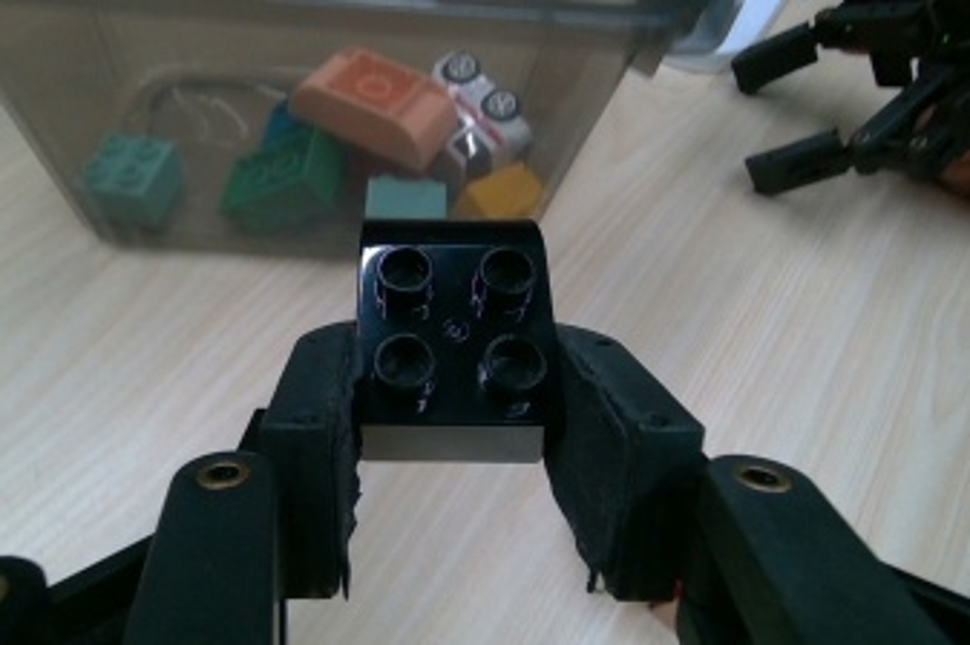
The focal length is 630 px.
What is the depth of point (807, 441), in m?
0.247
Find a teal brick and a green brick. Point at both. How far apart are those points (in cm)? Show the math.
Teal brick: at (133, 171), depth ≈ 22.2 cm
Green brick: at (283, 182), depth ≈ 22.5 cm
Difference in the image plane ≈ 5.3 cm
Depth difference = 22.5 − 22.2 = 0.3 cm
Straight-line distance = √(difference in the image plane² + depth difference²) = √(5.3² + 0.3²) = 5.3 cm
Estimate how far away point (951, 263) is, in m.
0.307
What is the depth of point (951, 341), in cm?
28.1
